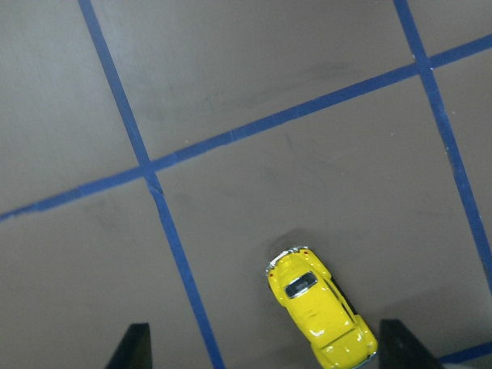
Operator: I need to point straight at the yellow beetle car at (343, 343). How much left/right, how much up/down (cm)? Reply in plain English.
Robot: 7.0cm to the right and 6.7cm down to line up with the yellow beetle car.
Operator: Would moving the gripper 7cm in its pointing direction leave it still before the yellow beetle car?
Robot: yep
